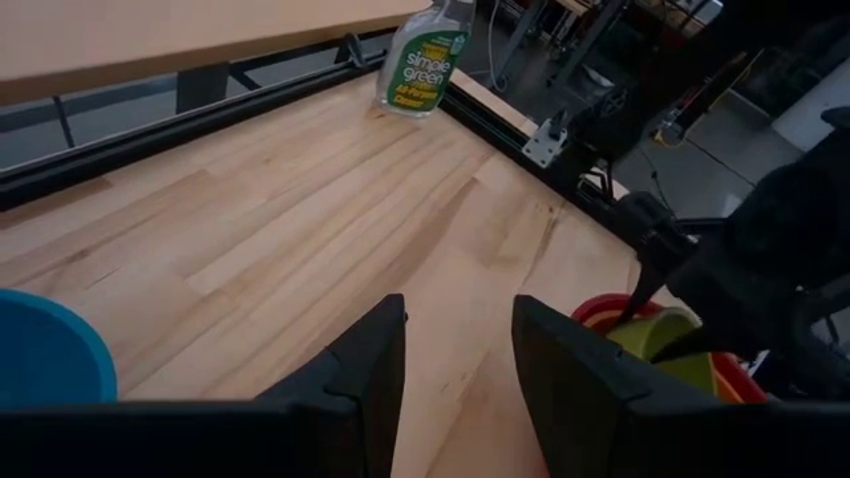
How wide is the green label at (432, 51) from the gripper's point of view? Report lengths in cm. approx. 8.1 centimetres
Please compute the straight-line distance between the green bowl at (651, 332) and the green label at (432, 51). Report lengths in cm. approx. 47.4 centimetres
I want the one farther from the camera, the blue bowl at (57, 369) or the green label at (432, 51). the green label
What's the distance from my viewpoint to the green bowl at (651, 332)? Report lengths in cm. approx. 36.0 centimetres
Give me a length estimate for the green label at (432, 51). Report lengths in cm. approx. 12.2 centimetres
